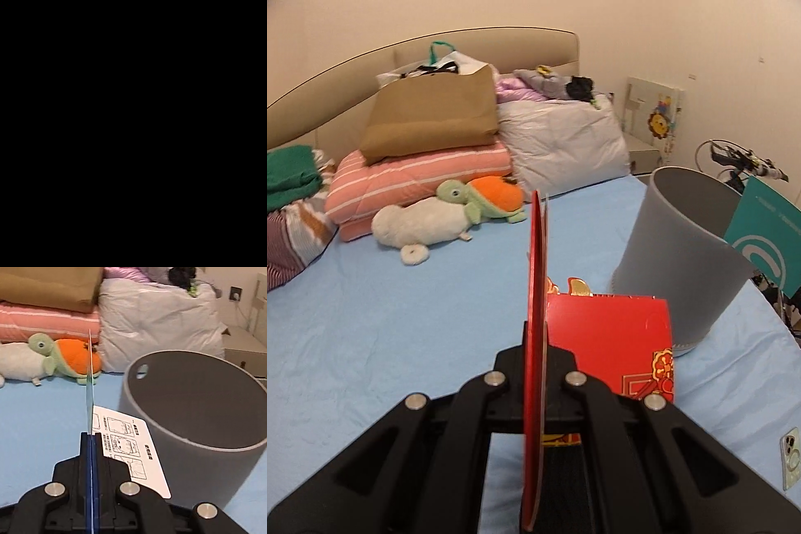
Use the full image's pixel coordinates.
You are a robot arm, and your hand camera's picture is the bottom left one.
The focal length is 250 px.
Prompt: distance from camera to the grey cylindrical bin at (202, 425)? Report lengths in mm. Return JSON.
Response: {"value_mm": 468}

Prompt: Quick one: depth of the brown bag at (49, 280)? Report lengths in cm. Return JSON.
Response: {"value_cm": 74.5}

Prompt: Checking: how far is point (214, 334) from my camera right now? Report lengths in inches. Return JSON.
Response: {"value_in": 34.2}

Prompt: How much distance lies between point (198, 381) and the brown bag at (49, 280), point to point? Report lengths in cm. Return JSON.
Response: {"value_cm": 63.6}

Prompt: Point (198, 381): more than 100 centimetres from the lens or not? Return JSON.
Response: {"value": false}

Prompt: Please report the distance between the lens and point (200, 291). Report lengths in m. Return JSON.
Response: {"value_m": 0.828}

